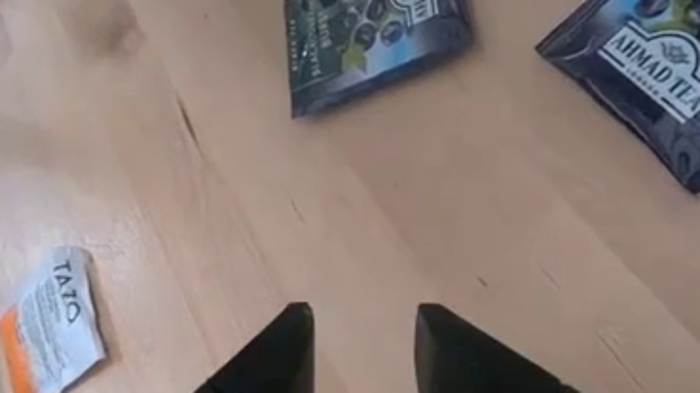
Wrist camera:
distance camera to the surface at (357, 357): 20.7 cm
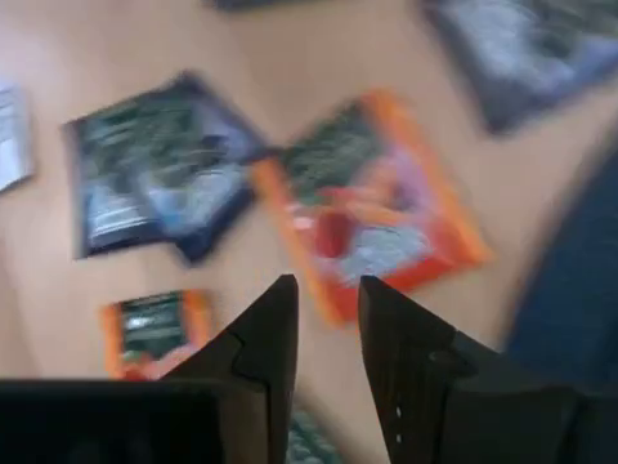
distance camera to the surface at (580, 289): 13.7 cm
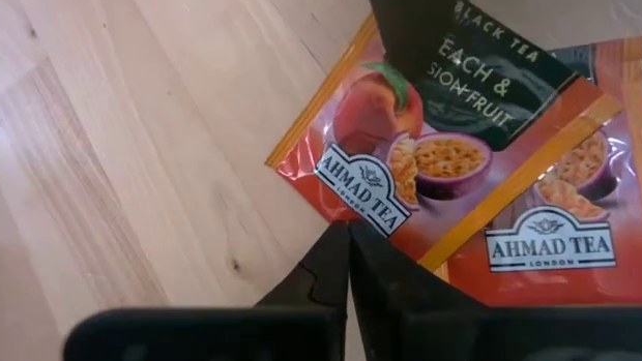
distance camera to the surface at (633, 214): 9.3 cm
